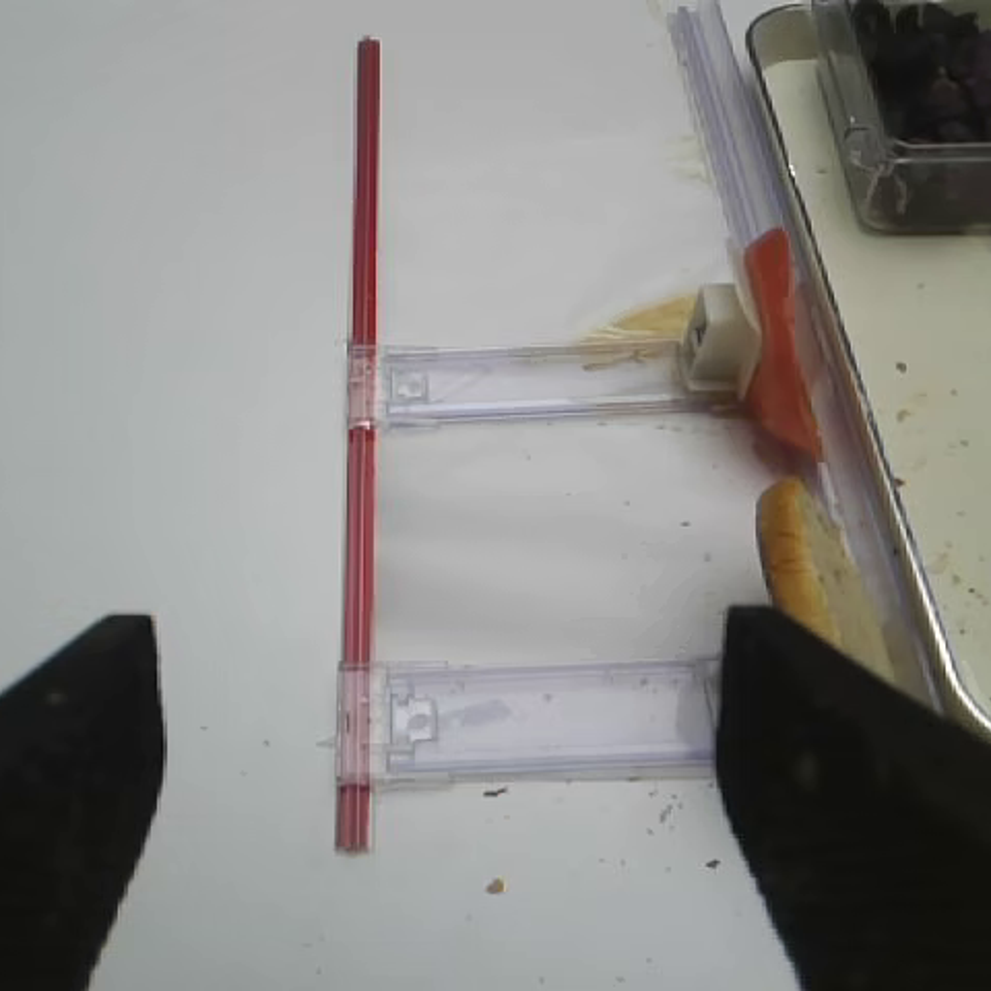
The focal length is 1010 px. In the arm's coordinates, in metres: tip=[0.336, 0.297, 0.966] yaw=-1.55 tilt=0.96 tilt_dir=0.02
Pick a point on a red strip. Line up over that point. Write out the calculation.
Red strip: at (364, 434)
Where the gripper would land: (436, 935)
Gap right in the picture ≈ -0.025 m
Gap up in the picture ≈ 0.170 m
Picture right, in the arm's axes = (cos(yaw), sin(yaw)) = (cos(-1.55), sin(-1.55)) = (0.021, -1.000)
Picture up, in the arm's axes = (-sin(yaw), cos(yaw)) = (1.000, 0.021)
Move = gap right · picture right + gap up · picture up = -0.025 · (0.021, -1.000) + 0.170 · (1.000, 0.021) = (0.169, 0.029) m
Target = tip + move = (0.336, 0.297) + (0.169, 0.029) = (0.505, 0.326) m
Length of the move = √(0.169² + 0.029²) = 0.171 m
Lined up before moving (within 0.02 m)? 0.171 ≥ 0.02, so no
